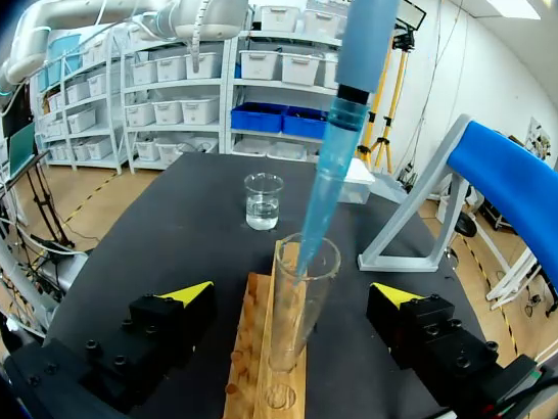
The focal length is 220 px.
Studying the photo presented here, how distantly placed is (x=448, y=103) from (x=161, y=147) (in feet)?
10.46

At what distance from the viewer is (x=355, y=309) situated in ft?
0.86

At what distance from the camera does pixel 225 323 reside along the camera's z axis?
0.23 m

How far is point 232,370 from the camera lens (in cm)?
17.1

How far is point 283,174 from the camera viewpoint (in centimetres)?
57.2

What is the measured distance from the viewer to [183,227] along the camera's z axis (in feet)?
1.21

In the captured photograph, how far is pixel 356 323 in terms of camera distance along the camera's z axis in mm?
244

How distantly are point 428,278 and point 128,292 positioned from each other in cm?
49.1

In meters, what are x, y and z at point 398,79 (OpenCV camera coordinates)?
(0.996, -1.125, 1.390)

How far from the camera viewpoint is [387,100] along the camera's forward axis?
5.973 ft

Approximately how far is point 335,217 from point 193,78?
179.5 centimetres

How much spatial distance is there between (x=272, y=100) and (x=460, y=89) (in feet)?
7.50

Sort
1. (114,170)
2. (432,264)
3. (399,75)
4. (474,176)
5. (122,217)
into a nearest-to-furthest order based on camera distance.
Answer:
(474,176)
(432,264)
(122,217)
(399,75)
(114,170)

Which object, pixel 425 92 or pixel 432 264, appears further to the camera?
pixel 425 92

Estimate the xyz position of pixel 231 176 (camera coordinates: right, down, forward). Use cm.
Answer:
(-12.2, -8.5, 54.0)

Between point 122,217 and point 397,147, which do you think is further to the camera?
point 397,147

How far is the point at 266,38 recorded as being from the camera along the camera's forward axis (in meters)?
1.40

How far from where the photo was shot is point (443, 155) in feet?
0.66

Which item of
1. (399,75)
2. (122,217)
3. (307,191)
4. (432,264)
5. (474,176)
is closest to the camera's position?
(474,176)

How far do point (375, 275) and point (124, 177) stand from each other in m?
2.56

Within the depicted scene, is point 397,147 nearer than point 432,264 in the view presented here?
No

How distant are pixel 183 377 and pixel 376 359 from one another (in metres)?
0.23

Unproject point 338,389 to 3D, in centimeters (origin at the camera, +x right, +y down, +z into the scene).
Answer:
(6.2, 20.0, 16.9)
